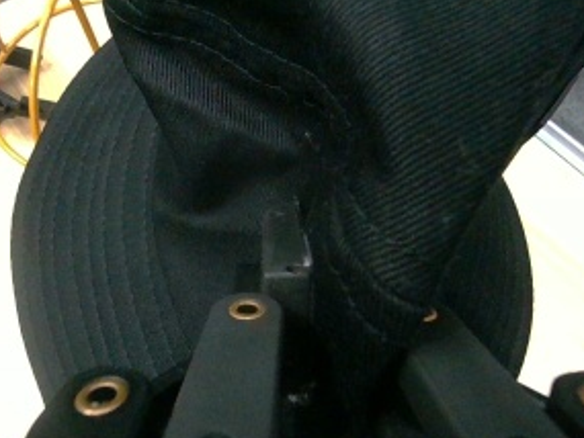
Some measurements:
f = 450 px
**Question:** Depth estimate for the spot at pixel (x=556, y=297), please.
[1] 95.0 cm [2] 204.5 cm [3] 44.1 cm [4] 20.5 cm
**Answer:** 3

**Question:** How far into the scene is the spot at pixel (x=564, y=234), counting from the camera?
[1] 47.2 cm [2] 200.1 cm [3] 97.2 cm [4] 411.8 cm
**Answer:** 1

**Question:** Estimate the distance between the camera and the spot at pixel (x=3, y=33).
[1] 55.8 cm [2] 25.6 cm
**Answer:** 1

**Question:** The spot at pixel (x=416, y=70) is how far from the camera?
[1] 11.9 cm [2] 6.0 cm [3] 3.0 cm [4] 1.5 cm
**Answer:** 2

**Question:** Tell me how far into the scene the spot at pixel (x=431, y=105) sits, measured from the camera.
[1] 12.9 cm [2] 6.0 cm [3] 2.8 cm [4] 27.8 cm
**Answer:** 2

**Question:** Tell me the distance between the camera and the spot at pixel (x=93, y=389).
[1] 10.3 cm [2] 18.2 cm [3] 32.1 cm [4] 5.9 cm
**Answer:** 4

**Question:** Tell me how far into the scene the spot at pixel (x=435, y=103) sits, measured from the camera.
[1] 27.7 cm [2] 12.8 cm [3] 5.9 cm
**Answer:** 3

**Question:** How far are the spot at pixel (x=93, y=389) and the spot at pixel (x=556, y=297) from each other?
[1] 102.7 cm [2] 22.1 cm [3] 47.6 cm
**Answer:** 3

